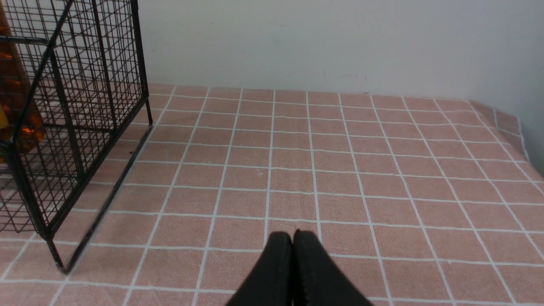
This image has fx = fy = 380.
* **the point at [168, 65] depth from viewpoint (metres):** 0.575
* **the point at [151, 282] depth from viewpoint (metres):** 0.301
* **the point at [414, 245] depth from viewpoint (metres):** 0.347
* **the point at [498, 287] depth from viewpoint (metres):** 0.313
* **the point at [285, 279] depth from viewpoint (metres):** 0.086
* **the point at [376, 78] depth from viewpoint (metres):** 0.586
